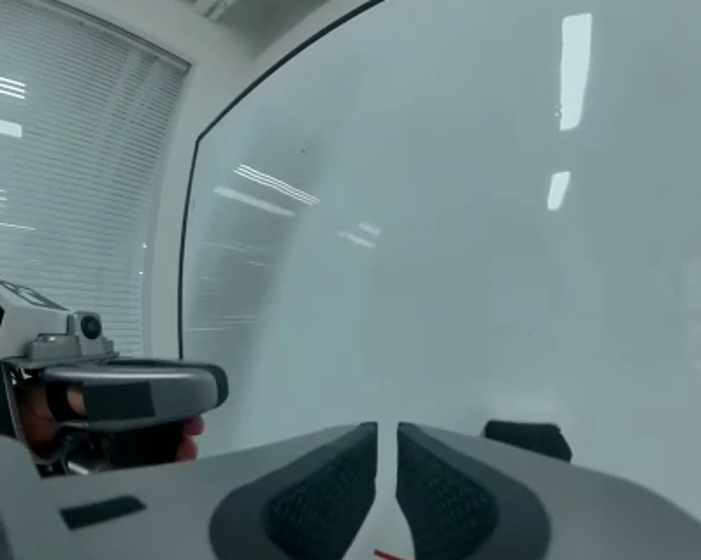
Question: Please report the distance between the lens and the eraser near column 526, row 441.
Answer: It's about 14.5 centimetres away.

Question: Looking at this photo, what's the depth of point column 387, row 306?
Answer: Point column 387, row 306 sits about 26.0 centimetres away.

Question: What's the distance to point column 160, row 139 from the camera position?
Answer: 88.3 centimetres from the camera.

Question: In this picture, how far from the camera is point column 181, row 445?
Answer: 14.7 centimetres from the camera.

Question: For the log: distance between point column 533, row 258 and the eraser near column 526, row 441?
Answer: 14.2 centimetres or so.

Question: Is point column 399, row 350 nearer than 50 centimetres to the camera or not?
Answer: Yes

